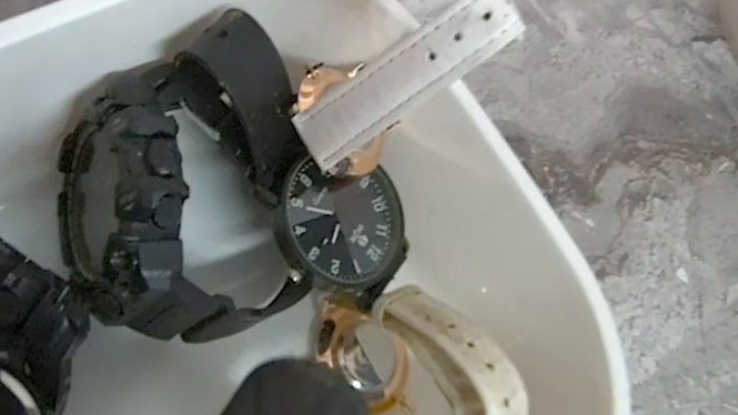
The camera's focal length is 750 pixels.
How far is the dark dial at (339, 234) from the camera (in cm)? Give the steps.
Real span ≈ 2.8 cm
Endpoints: (333, 284), (347, 178)
Span in the image = √((347 − 333)² + (284 − 178)²) = 107 px
Depth = focal length × real span / span in the image = 750 × 2.8 / 107 = 19.6 cm
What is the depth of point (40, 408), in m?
0.150
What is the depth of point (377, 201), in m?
0.212
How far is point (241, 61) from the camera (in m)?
0.192
